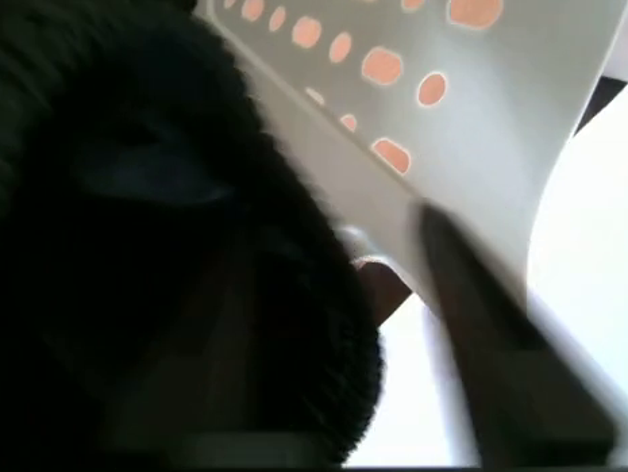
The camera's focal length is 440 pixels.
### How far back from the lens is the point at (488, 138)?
0.161 m

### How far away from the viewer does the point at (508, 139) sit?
0.158 m

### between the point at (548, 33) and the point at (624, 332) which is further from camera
The point at (624, 332)

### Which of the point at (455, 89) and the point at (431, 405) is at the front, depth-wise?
The point at (455, 89)

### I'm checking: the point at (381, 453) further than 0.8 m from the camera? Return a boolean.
False

